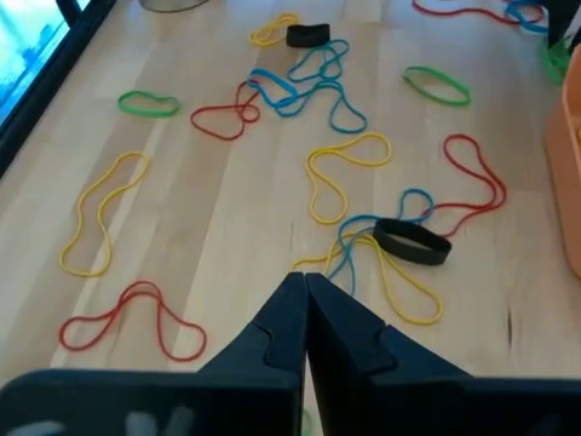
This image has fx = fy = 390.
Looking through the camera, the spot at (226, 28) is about 51 cm away.
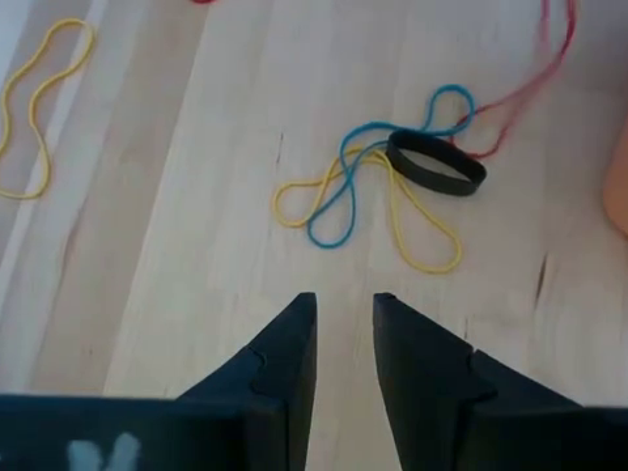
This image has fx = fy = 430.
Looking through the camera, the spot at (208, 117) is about 28 cm away.
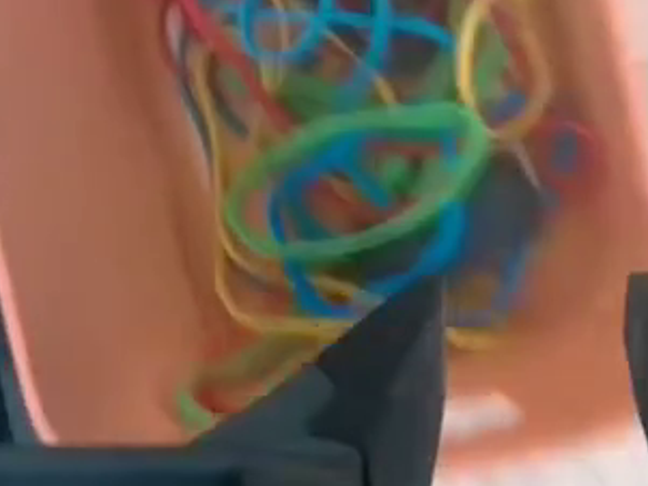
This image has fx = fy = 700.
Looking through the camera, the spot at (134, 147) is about 20 cm away.
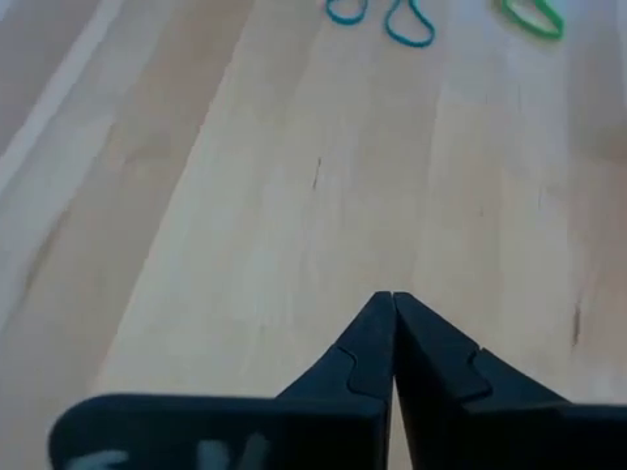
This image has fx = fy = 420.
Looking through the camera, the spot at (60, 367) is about 20 cm away.
